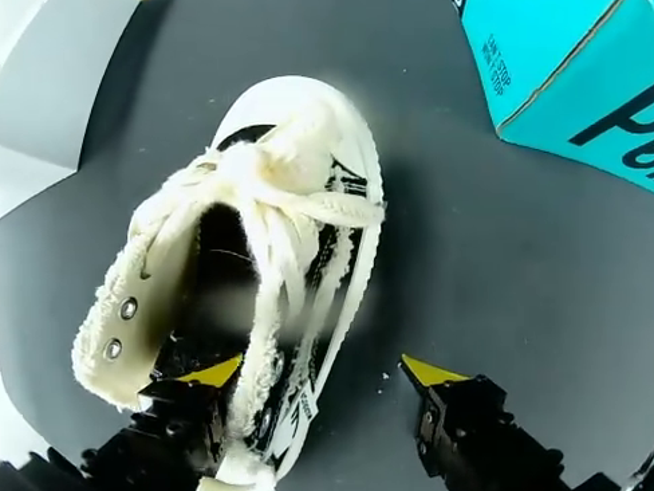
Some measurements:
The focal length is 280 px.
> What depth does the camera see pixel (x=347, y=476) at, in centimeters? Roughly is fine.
roughly 15 cm
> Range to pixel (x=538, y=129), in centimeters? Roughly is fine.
roughly 13 cm
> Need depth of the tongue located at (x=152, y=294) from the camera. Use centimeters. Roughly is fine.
roughly 9 cm
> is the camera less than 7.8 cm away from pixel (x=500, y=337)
no
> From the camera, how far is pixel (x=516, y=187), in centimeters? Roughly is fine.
roughly 15 cm
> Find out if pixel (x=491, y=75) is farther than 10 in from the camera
no
